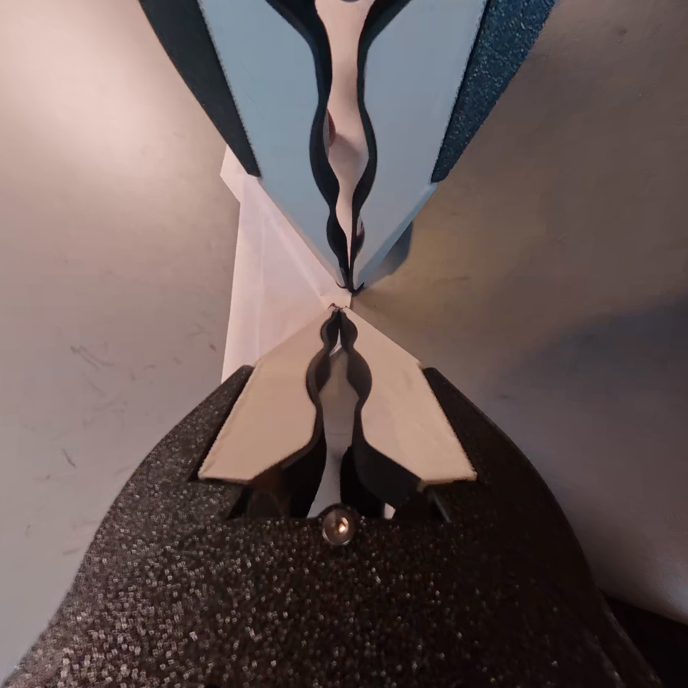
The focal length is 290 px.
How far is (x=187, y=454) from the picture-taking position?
6.9cm

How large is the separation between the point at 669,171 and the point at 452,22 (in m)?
0.160

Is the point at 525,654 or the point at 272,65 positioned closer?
the point at 525,654

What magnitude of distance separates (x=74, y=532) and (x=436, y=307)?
0.776 feet

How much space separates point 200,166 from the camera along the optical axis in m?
0.156

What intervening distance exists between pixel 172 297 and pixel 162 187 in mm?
60

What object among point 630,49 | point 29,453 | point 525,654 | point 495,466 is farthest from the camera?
point 29,453

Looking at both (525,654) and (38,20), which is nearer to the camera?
(525,654)

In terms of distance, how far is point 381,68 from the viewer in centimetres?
7.0

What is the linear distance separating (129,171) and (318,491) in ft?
0.660

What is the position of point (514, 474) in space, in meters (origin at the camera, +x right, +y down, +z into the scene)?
(0.039, 0.030, 0.065)

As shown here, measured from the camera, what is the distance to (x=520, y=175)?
0.147 metres

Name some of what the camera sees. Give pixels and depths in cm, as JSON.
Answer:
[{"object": "pale table", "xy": [111, 260], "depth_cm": 16.0}, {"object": "folded white paper", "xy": [268, 283], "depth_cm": 15.6}]

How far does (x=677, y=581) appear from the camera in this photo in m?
0.146

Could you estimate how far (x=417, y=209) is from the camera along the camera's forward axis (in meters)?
0.103

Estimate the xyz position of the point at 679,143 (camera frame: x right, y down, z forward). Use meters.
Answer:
(0.166, -0.099, 0.142)

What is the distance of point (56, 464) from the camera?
163 millimetres

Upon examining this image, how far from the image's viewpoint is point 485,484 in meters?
0.063
